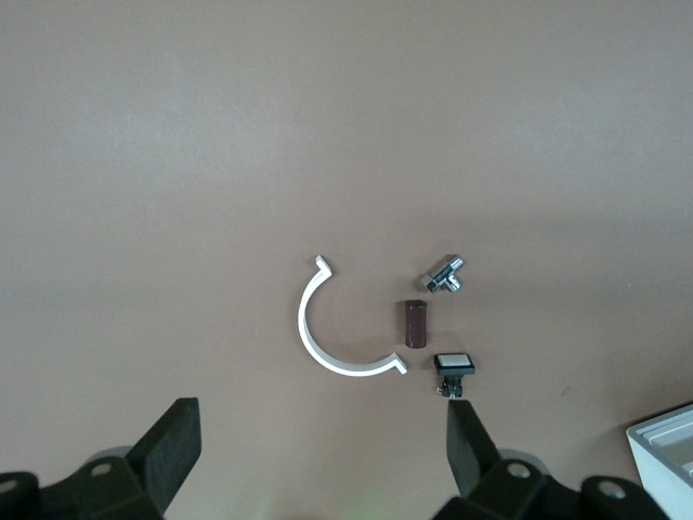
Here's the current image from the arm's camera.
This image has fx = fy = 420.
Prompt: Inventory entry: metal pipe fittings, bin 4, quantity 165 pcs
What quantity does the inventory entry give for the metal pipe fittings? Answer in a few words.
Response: 165 pcs

Prompt: camera to the table at (322, 451) distance pls
In inches, please. No need to be exact.
Response: 25 inches

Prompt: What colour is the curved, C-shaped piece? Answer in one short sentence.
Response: The curved piece is white.

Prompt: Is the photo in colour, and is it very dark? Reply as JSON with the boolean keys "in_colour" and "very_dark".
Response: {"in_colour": true, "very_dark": false}

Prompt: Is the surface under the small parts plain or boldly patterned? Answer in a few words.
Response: Mostly plain

